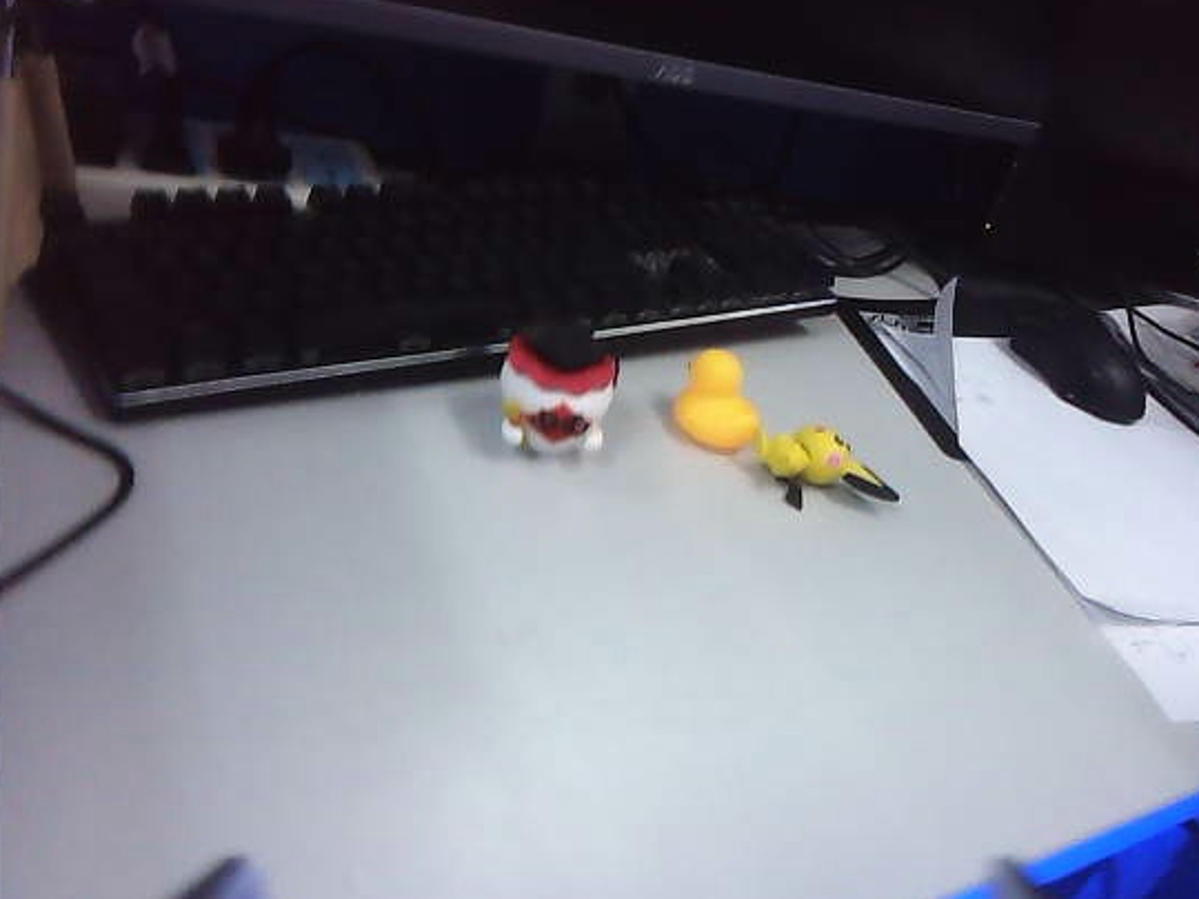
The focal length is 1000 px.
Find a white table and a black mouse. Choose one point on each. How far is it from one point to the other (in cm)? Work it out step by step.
White table: at (545, 693), depth ≈ 36.8 cm
Black mouse: at (1080, 360), depth ≈ 70.1 cm
Offset across the image ≈ 35.3 cm
Depth offset = 70.1 - 36.8 = 33.3 cm
Straight-line distance = √(offset across the image² + depth offset²) = √(35.3² + 33.3²) = 48.5 cm
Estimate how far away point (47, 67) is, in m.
0.46
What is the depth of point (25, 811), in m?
0.28
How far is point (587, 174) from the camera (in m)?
0.72
